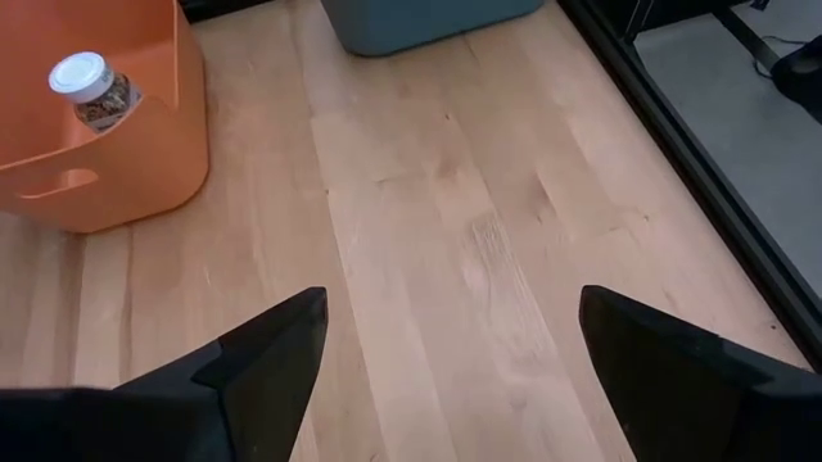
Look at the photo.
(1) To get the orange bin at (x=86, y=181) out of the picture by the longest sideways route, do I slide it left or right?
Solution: right
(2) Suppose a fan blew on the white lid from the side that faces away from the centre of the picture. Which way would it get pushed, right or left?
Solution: right
